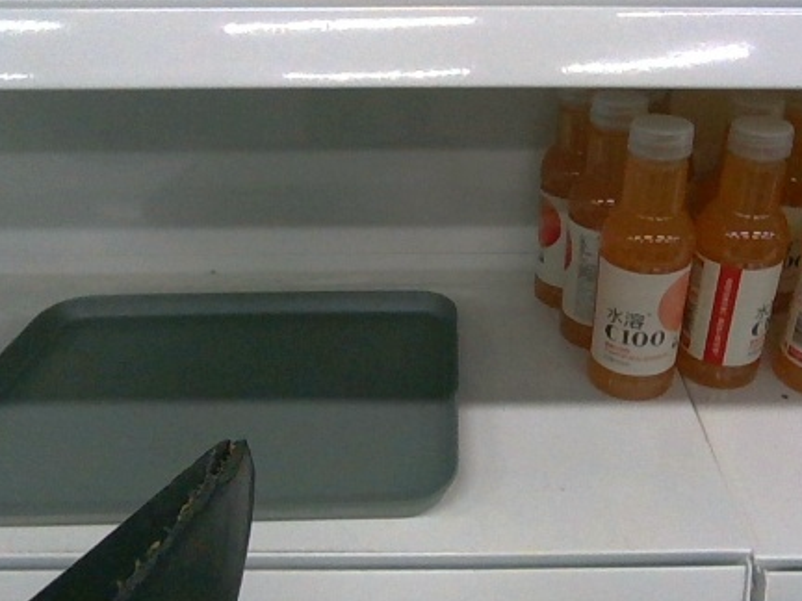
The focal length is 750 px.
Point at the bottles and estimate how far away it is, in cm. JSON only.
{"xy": [758, 260], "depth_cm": 49.9}
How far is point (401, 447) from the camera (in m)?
0.484
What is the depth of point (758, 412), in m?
0.518
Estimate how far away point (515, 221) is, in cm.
66.7
